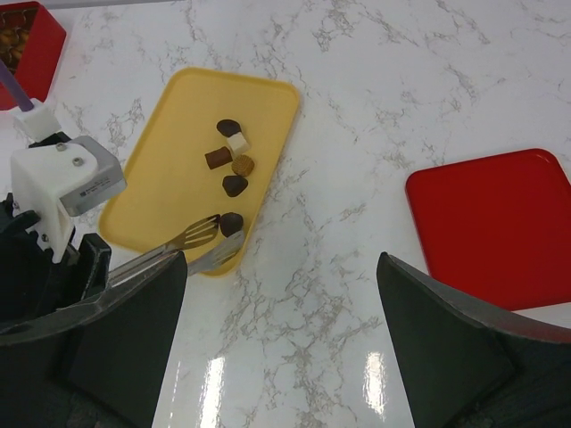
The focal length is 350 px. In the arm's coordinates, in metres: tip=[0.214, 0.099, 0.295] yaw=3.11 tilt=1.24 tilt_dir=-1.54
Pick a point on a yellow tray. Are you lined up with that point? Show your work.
Yellow tray: at (173, 191)
Where the gripper would land, going straight down: (322, 317)
Error right in the picture ≈ -0.205 m
Error up in the picture ≈ 0.177 m
Picture right, in the arm's axes = (cos(yaw), sin(yaw)) = (cos(3.11), sin(3.11)) = (-1.000, 0.032)
Picture up, in the arm's axes = (-sin(yaw), cos(yaw)) = (-0.032, -1.000)
Move = error right × picture right + error up × picture up = -0.205 × (-1.000, 0.032) + 0.177 × (-0.032, -1.000) = (0.199, -0.184) m
Goal = tip + move = (0.214, 0.099) + (0.199, -0.184) = (0.413, -0.085) m
Distance to move = √(0.199² + (-0.184)²) = 0.271 m
Lined up (within 0.02 m)? 0.271 ≥ 0.02, so no
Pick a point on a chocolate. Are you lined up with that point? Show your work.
Chocolate: at (220, 156)
Where the gripper would land, going straight down: (322, 317)
Error right in the picture ≈ -0.133 m
Error up in the picture ≈ 0.221 m
Picture right, in the arm's axes = (cos(yaw), sin(yaw)) = (cos(3.11), sin(3.11)) = (-1.000, 0.032)
Picture up, in the arm's axes = (-sin(yaw), cos(yaw)) = (-0.032, -1.000)
Move = error right × picture right + error up × picture up = -0.133 × (-1.000, 0.032) + 0.221 × (-0.032, -1.000) = (0.126, -0.225) m
Goal = tip + move = (0.214, 0.099) + (0.126, -0.225) = (0.340, -0.126) m
Distance to move = √(0.126² + (-0.225)²) = 0.258 m
Lined up (within 0.02 m)? 0.258 ≥ 0.02, so no
